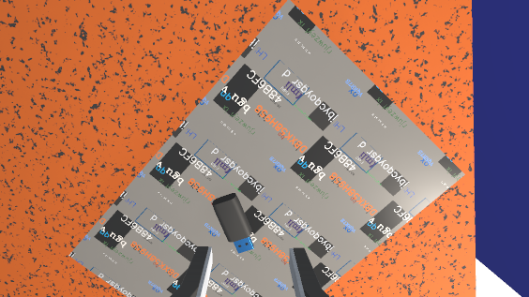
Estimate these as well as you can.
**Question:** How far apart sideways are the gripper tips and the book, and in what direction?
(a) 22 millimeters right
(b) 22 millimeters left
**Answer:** (a)

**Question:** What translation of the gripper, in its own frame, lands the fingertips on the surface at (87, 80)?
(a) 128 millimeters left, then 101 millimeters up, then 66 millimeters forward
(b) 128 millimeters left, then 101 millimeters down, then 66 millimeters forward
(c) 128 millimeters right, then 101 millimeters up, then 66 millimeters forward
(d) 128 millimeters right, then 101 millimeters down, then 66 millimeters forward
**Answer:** (a)

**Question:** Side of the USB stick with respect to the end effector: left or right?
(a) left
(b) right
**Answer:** (a)

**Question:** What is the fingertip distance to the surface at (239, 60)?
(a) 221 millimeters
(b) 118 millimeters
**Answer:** (b)

